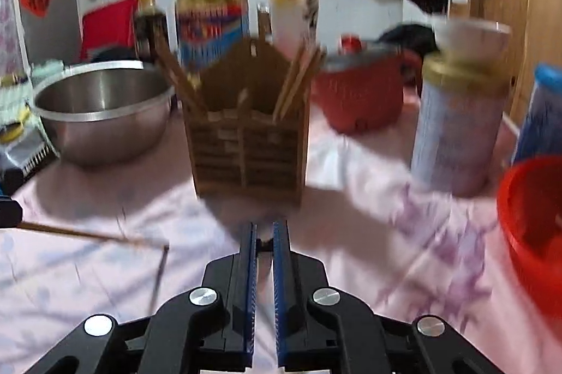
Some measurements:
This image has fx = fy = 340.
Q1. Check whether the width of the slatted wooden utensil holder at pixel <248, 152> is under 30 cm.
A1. Yes.

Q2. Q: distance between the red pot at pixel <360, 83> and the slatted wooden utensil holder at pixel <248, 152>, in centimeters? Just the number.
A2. 23.6

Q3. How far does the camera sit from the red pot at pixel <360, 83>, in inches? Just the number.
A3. 20.3

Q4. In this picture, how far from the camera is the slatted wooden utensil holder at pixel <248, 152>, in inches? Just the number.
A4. 15.6

